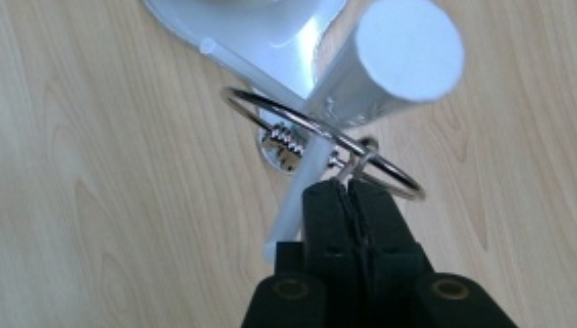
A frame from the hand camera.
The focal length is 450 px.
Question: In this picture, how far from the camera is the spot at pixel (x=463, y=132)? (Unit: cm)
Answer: Roughly 33.8 cm from the viewpoint.

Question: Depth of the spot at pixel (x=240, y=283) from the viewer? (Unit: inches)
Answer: 12.9 in.

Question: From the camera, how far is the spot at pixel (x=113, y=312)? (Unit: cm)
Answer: Depth: 32.3 cm.

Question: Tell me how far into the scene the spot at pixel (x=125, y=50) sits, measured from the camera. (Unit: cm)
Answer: Looks like 32.5 cm.

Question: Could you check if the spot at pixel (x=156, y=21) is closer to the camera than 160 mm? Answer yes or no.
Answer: No.

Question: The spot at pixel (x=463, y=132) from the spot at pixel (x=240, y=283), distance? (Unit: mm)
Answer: Roughly 204 mm in a straight line.

